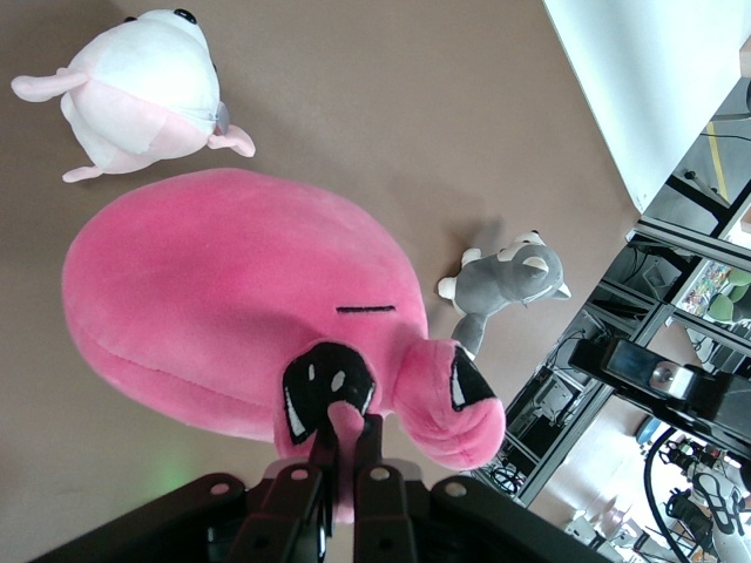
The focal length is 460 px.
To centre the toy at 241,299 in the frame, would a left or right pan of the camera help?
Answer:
Left
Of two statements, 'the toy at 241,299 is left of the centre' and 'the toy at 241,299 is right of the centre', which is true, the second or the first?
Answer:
The first
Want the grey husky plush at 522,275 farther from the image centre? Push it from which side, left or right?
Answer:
Left
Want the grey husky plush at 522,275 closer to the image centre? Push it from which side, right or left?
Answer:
Right
